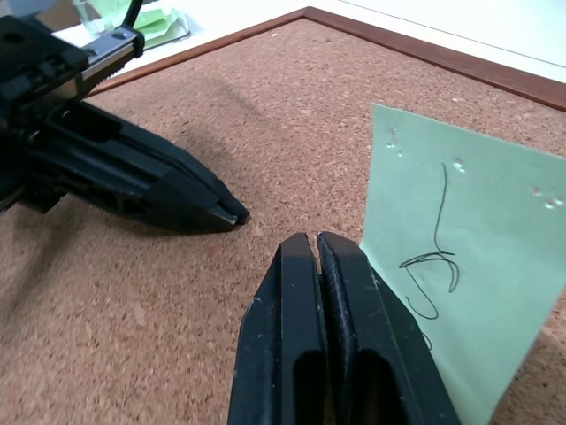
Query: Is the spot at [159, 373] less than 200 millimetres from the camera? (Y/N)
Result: Y
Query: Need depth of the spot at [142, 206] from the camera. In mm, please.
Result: The camera sees the spot at [142, 206] at a depth of 121 millimetres.
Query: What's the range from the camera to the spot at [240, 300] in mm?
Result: From where the picture was taken, the spot at [240, 300] is about 110 millimetres away.
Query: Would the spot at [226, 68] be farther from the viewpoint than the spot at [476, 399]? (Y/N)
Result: Y
